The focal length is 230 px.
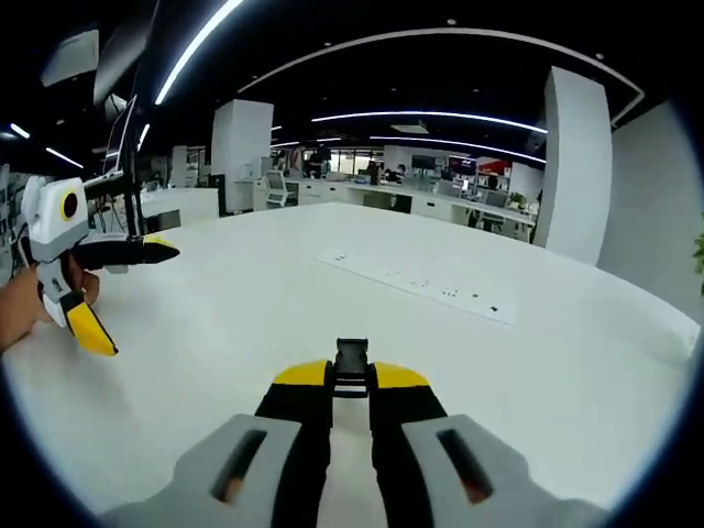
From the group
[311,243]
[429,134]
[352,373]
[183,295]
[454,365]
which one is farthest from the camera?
[429,134]

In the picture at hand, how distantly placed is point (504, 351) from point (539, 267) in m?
0.354

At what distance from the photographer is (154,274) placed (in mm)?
253

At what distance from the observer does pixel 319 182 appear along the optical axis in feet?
9.634

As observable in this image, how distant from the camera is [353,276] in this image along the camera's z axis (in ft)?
0.982

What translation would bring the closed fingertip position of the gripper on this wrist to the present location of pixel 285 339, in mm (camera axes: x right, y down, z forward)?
(-66, 8, 53)

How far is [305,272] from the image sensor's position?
0.304 metres

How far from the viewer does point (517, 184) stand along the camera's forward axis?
13.031ft

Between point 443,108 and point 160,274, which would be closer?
point 160,274

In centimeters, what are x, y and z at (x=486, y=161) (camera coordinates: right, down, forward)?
(312.9, -237.0, 428.5)

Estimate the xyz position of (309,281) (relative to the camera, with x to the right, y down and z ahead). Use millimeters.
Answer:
(-51, 21, 282)

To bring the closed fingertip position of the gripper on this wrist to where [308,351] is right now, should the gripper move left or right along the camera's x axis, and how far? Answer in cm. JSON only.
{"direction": "left", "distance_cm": 4.5}

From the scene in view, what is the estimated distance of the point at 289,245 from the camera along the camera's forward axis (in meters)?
0.398

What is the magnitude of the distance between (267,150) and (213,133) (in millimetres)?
1379

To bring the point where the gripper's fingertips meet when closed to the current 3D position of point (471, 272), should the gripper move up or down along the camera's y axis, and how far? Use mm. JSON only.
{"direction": "up", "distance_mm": 42}

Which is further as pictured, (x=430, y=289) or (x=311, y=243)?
(x=311, y=243)

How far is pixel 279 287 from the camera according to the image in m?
0.260

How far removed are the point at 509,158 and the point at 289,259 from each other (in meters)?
5.662

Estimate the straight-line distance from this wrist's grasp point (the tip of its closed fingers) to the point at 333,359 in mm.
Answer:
48

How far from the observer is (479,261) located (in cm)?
38.5

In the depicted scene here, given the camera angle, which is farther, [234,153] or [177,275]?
[234,153]

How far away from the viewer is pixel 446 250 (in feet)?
1.416

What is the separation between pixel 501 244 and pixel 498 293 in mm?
334

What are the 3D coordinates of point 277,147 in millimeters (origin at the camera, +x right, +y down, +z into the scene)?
(-1785, -2829, 4942)

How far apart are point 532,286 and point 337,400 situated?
353mm

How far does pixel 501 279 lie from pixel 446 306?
5.96 inches

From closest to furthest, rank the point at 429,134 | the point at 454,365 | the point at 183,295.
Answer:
1. the point at 454,365
2. the point at 183,295
3. the point at 429,134
